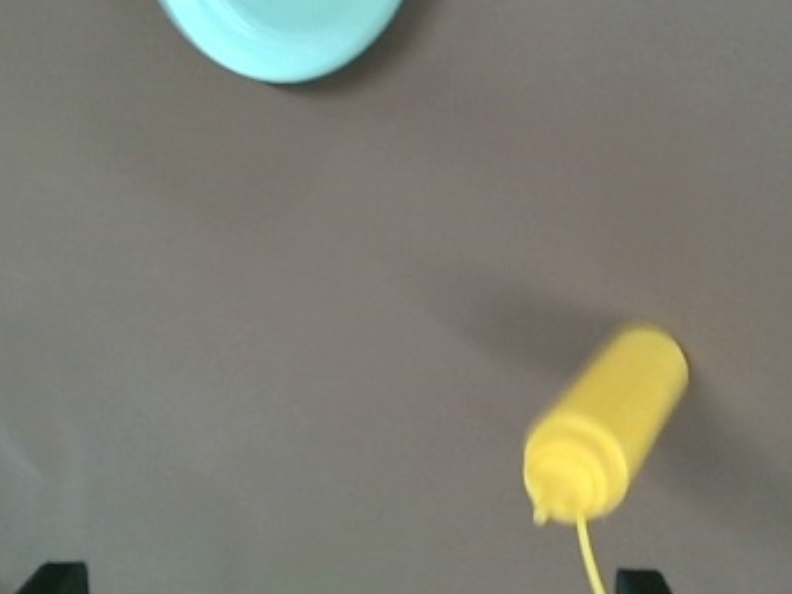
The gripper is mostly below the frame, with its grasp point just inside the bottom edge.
- Compute the distance between the fingertips and the yellow squeeze bottle.
(A) 0.437 m
(B) 0.229 m
- (B)
